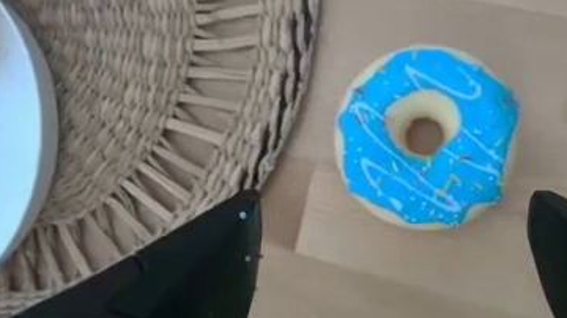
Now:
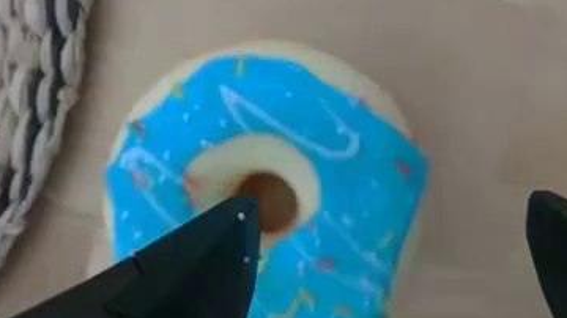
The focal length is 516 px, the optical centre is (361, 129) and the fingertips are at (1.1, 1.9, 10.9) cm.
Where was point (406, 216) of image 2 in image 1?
[509, 128]
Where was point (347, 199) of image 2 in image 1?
[476, 120]
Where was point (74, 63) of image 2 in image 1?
[306, 67]
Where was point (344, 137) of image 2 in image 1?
[472, 87]
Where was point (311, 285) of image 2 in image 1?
[457, 172]
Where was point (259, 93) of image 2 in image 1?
[425, 67]
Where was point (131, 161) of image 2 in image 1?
[356, 108]
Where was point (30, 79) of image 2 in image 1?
[281, 78]
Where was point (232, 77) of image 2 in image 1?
[410, 60]
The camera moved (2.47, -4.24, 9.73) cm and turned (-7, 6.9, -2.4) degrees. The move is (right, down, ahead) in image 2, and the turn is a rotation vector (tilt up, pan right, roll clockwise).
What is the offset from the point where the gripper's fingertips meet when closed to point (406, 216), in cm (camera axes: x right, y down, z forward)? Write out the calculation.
Match in image 1: (509, 128)
Lens distortion: small
With the camera's turn undone = (509, 128) rotated by (7, -6.9, 2.4) degrees = (446, 70)
Disparity in y = 70 - 216 = -146 px
Pixels from centre = 70 - 129 = -59 px
Depth = (focal length * move down - pixels from centre * move ahead) / disparity = (516 * (-4.24) - (-59) * 9.73) / (-146) = (-2187.84 - (-574.07)) / (-146) = -1613.77 / (-146) = 11.1 cm
Right of the camera = (x - centre x) * depth / focal length = (406 - 361) * 11.1 / 516 = 1.0 cm
Down from the camera = (y - centre y) * depth / focal length = (216 - 129) * 11.1 / 516 = 1.9 cm
Offset = (right, down, depth) - fingertips = (1.0, 1.9, 11.1) - (1.1, 1.9, 10.9) = (-0.1, 0.0, 0.2) cm
Would the fingertips close on that exact spot? yes
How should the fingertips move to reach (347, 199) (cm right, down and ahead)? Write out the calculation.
Match in image 1: (476, 120)
Lens distortion: small
With the camera's turn undone = (476, 120) rotated by (7, -6.9, 2.4) degrees = (414, 61)
Disparity in y = 61 - 199 = -138 px
Pixels from centre = 61 - 129 = -68 px
Depth = (focal length * move down - pixels from centre * move ahead) / disparity = (516 * (-4.24) - (-68) * 9.73) / (-138) = (-2187.84 - (-661.64)) / (-138) = -1526.2 / (-138) = 11.1 cm
Right of the camera = (x - centre x) * depth / focal length = (347 - 361) * 11.1 / 516 = -0.3 cm
Down from the camera = (y - centre y) * depth / focal length = (199 - 129) * 11.1 / 516 = 1.5 cm
Offset = (right, down, depth) - fingertips = (-0.3, 1.5, 11.1) - (1.1, 1.9, 10.9) = (-1.4, -0.4, 0.2) cm
Would the fingertips close on that exact spot? yes
